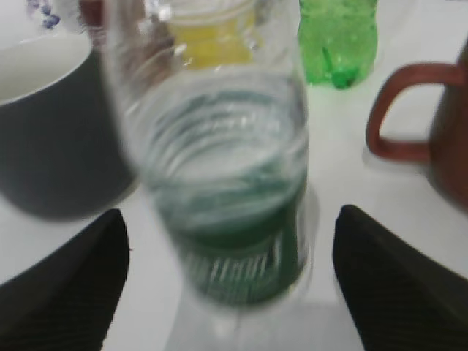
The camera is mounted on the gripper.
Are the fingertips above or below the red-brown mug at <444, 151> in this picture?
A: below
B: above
A
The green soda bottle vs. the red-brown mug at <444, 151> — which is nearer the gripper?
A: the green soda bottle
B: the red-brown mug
B
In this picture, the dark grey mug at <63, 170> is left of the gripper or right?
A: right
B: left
B
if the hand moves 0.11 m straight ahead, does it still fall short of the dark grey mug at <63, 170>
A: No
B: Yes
A
